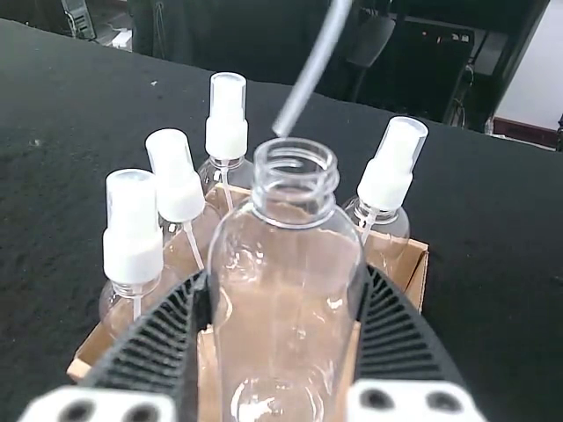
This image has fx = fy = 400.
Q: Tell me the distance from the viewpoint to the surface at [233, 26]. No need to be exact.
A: 72 centimeters
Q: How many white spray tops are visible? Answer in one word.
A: Four
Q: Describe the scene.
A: A gripper holds a clear, open plastic bottle in the foreground. Behind it, clear bottles with white spray tops stand in a cardboard box on a black surface. Dark objects are visible in the background.
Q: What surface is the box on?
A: A black tabletop
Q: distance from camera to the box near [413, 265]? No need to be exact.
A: 25 centimeters
